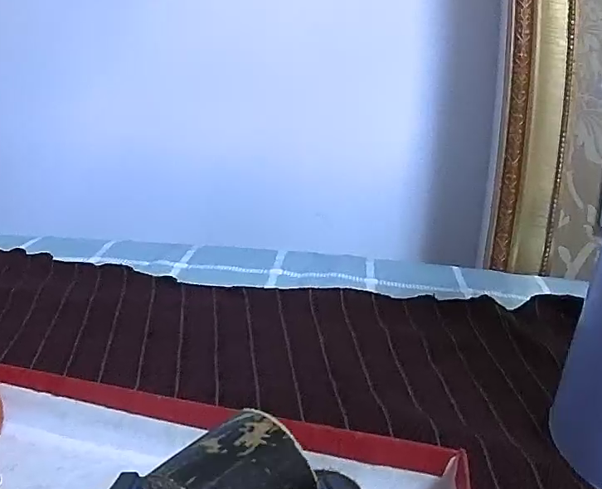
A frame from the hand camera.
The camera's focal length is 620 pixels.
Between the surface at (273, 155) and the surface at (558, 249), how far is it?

39.3 cm

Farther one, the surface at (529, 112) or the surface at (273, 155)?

The surface at (273, 155)

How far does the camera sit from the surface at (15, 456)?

27.9 cm

